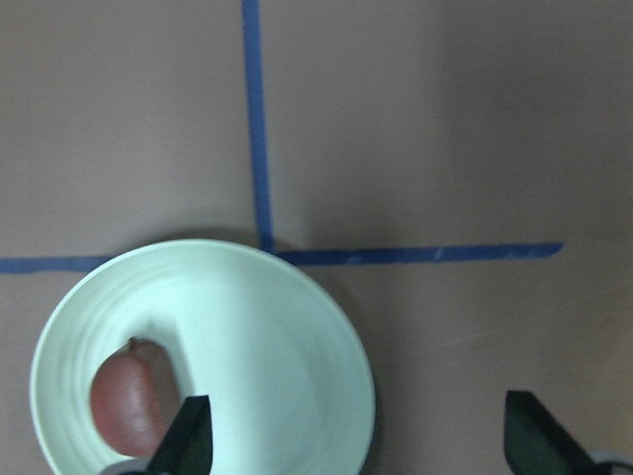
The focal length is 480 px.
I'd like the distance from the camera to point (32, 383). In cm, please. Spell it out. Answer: Twenty-eight centimetres
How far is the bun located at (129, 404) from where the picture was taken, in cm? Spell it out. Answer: Twenty-six centimetres
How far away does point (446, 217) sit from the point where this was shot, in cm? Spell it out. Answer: Thirty centimetres
